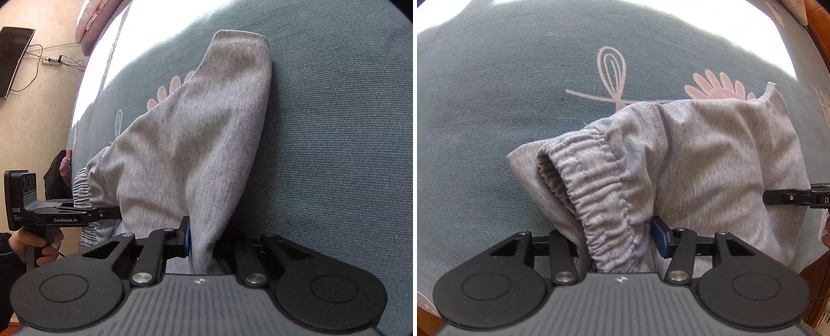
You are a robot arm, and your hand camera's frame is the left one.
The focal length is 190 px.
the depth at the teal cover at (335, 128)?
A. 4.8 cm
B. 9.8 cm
B

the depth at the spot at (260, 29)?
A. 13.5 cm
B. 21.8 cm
A

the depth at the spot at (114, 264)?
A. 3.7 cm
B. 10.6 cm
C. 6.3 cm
C

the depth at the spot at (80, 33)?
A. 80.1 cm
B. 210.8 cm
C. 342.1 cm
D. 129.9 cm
A

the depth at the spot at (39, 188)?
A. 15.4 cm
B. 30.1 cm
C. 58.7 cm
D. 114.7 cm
D

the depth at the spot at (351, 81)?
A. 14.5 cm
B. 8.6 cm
B

